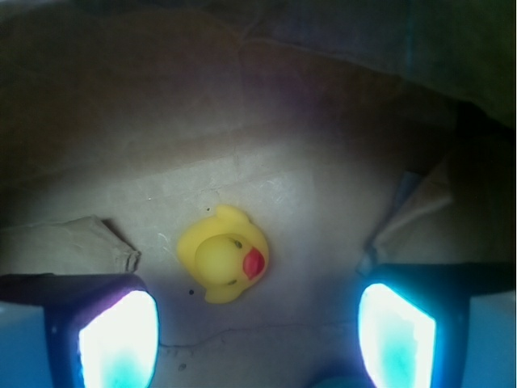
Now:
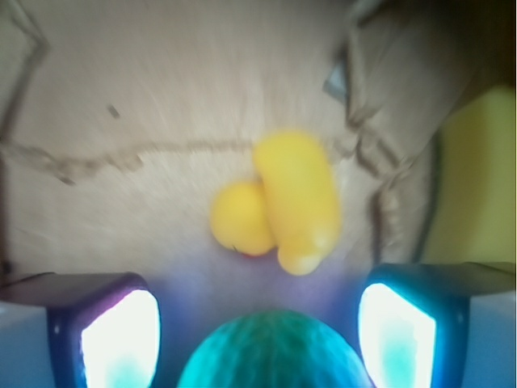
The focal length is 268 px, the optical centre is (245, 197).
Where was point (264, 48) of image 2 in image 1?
[305, 243]
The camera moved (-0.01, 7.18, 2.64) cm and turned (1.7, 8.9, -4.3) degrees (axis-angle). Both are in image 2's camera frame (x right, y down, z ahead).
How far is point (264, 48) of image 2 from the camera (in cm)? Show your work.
Match in image 1: (305, 243)
Lens distortion: small
With the camera's turn undone = (305, 243) rotated by (-1.7, -8.9, 4.3) degrees = (259, 253)
Disparity in y = 253 - 48 = 205 px
Pixels from centre = 253 - 197 = 56 px
Depth = (focal length * move down - pixels from centre * move ahead) / disparity = (268 * 7.18 - 56 * 2.64) / 205 = (1924.24 - 147.84) / 205 = 1776.4 / 205 = 8.7 cm
